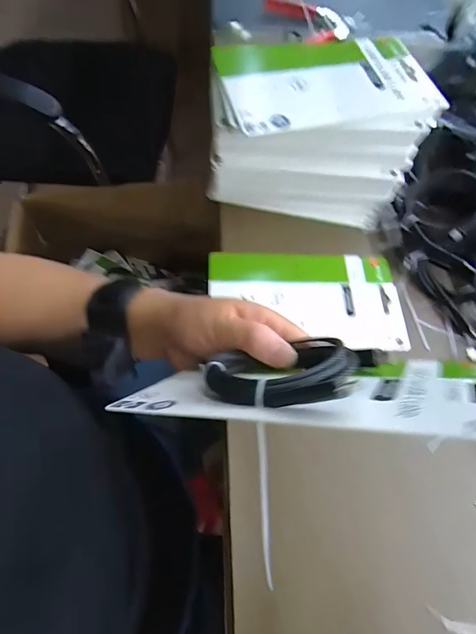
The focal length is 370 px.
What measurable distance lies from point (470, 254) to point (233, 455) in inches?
11.04

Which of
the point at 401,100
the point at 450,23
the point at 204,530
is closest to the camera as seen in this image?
the point at 401,100

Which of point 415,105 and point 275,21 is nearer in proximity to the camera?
point 415,105

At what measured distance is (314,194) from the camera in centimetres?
37.8

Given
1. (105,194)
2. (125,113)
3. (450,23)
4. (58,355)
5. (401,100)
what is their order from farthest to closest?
(125,113), (105,194), (450,23), (401,100), (58,355)

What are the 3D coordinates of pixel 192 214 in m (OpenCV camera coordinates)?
(-0.096, -0.216, 0.787)

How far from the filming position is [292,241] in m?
0.398

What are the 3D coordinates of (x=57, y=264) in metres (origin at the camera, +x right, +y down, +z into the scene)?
(-0.155, -0.045, 0.320)

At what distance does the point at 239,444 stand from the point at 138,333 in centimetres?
12.5

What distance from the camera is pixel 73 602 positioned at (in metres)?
0.180

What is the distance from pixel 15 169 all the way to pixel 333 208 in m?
0.712

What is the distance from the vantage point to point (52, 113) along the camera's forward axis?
0.644 meters

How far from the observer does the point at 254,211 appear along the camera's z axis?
0.397 m

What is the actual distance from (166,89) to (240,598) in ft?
3.448

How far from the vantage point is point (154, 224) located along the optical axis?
81.3cm

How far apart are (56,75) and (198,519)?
103.3cm

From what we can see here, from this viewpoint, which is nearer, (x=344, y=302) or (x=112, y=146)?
(x=344, y=302)

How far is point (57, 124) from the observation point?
0.646 metres

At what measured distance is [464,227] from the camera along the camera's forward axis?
1.133ft

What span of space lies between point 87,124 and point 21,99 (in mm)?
536

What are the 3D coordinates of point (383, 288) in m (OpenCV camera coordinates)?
(0.142, -0.028, 0.364)

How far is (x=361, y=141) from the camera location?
32.2cm

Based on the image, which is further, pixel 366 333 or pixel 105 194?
pixel 105 194
